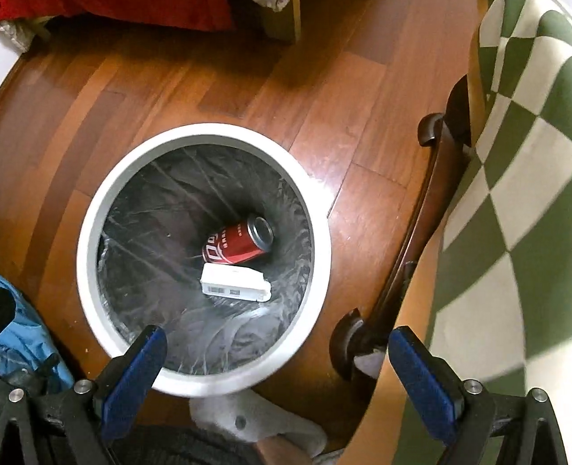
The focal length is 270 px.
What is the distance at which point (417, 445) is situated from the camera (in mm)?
99

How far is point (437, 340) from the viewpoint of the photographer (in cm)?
15.5

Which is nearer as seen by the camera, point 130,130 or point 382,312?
point 382,312

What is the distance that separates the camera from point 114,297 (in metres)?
0.243

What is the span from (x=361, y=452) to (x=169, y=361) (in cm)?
19.0

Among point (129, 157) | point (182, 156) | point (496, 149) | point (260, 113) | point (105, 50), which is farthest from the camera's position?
point (105, 50)

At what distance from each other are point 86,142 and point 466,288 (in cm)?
81.8

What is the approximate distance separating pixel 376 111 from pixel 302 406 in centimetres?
61.1

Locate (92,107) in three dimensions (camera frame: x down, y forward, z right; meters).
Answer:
(-0.371, 0.583, -0.546)

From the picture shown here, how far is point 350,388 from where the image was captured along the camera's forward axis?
1.440 ft

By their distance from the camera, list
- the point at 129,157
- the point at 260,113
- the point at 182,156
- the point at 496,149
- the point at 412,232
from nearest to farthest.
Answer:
the point at 496,149, the point at 129,157, the point at 182,156, the point at 412,232, the point at 260,113

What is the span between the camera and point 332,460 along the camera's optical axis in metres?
0.393

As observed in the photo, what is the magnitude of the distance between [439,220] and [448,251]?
229 mm

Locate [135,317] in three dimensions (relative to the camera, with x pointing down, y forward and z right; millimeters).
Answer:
(91, 256, -163)

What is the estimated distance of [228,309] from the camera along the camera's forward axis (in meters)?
0.428

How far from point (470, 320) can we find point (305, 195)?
0.494ft

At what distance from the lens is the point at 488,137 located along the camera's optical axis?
224 millimetres

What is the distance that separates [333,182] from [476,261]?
1.205 ft

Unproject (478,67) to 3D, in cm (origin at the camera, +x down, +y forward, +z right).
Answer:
(-25.6, 28.4, 29.5)

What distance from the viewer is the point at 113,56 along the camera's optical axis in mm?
614

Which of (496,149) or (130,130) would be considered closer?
(496,149)

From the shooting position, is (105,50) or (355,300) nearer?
(355,300)

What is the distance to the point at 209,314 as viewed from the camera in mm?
390
